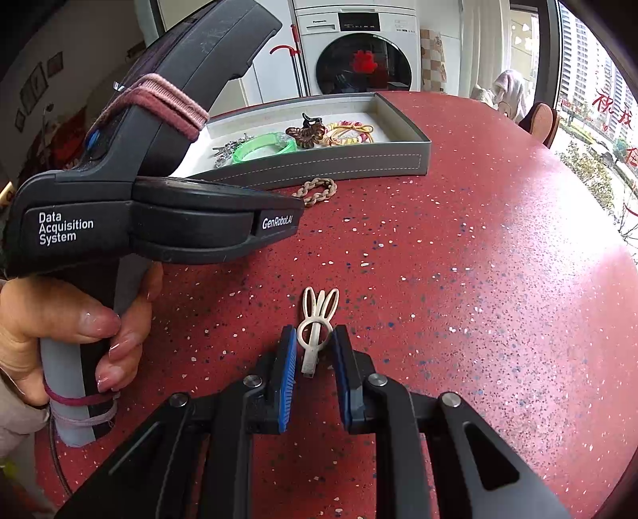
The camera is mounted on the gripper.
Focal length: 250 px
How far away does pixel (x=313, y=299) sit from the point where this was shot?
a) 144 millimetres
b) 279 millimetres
a
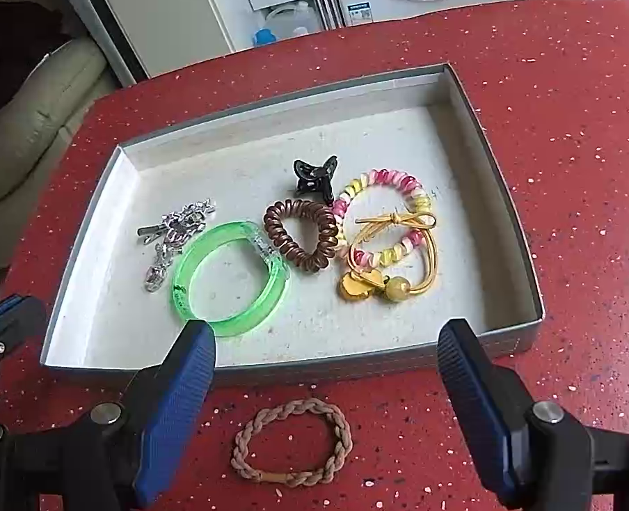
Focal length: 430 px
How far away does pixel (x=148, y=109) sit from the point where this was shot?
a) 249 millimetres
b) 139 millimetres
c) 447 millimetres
c
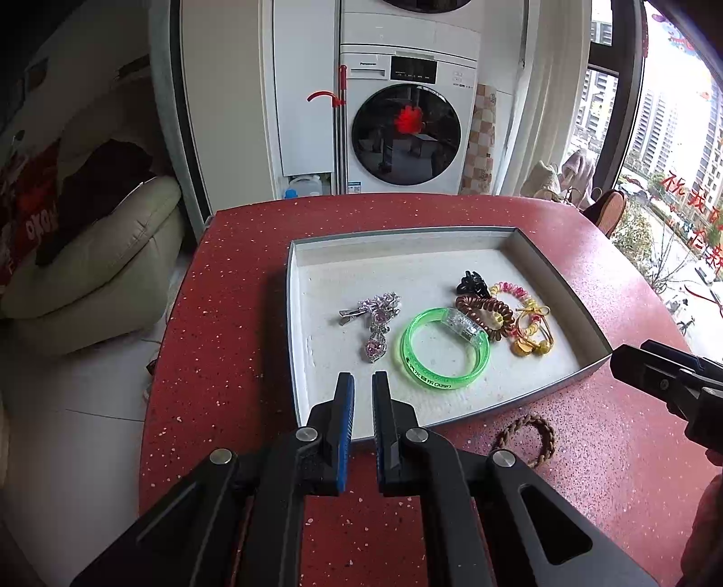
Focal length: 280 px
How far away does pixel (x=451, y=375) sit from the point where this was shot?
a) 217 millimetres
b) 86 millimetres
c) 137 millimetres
a
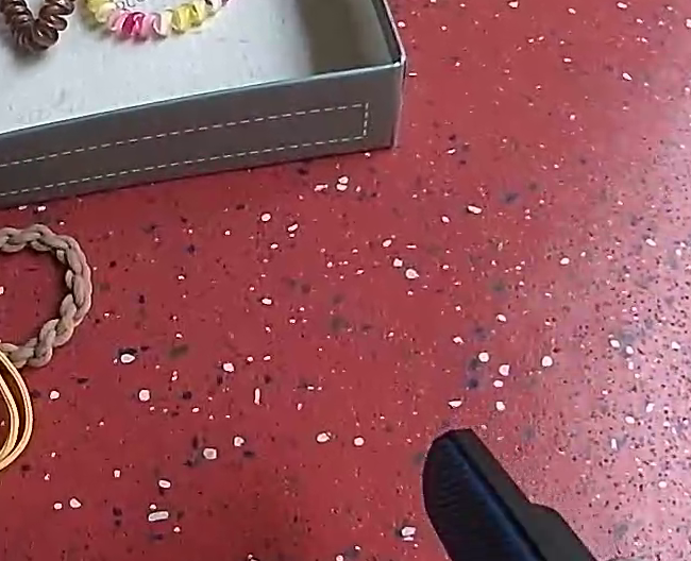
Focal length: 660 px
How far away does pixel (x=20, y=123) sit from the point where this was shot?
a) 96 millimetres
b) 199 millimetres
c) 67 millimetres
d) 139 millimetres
b
